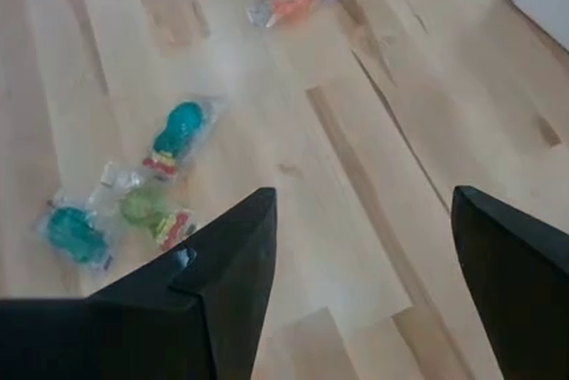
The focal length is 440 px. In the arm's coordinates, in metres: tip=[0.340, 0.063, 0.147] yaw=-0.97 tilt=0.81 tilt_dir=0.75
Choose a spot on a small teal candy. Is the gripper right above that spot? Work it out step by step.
Small teal candy: pixel (75, 238)
Where the gripper would land: (396, 283)
Gap right in the picture ≈ -0.195 m
Gap up in the picture ≈ 0.027 m
Picture right, in the arm's axes = (cos(yaw), sin(yaw)) = (cos(-0.97), sin(-0.97)) = (0.565, -0.825)
Picture up, in the arm's axes = (-sin(yaw), cos(yaw)) = (0.825, 0.565)
Move = gap right × picture right + gap up × picture up = -0.195 × (0.565, -0.825) + 0.027 × (0.825, 0.565) = (-0.088, 0.176) m
New position = tip + move = (0.340, 0.063) + (-0.088, 0.176) = (0.252, 0.239) m
Distance to move = √((-0.088)² + 0.176²) = 0.197 m
Lined up (within 0.02 m)? 0.197 ≥ 0.02, so no
